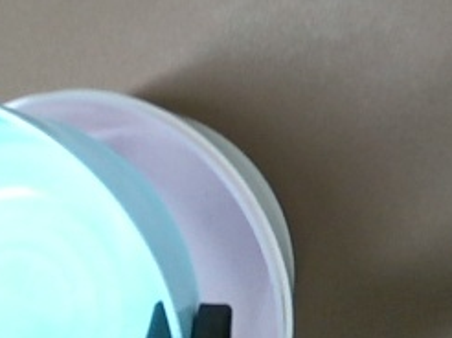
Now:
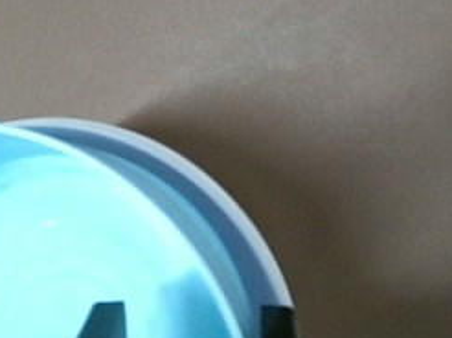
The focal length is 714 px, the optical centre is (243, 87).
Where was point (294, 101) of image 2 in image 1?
[338, 69]
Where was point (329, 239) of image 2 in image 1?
[373, 195]
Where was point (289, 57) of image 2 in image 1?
[332, 28]
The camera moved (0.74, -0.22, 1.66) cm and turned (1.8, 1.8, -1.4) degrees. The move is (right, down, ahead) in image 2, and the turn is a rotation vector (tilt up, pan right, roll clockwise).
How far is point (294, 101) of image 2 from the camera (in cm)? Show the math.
Same point in image 1: (338, 69)
Lens distortion: small
With the camera's turn undone = (338, 69) rotated by (-1.8, -1.8, 1.4) degrees = (315, 94)
Disparity in x = 315 - 294 = 21 px
Pixels from centre = 315 - 243 = 72 px
Depth = (focal length * move right - pixels from centre * move ahead) / disparity = (714 * 0.74 - 72 * 1.66) / 21 = (528.36 - 119.52) / 21 = 408.84 / 21 = 19.5 cm
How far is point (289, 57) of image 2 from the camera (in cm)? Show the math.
Same point in image 1: (332, 28)
Lens distortion: small
With the camera's turn undone = (332, 28) rotated by (-1.8, -1.8, 1.4) degrees = (310, 53)
Disparity in x = 310 - 289 = 21 px
Pixels from centre = 310 - 243 = 67 px
Depth = (focal length * move right - pixels from centre * move ahead) / disparity = (714 * 0.74 - 67 * 1.66) / 21 = (528.36 - 111.22) / 21 = 417.14 / 21 = 19.9 cm
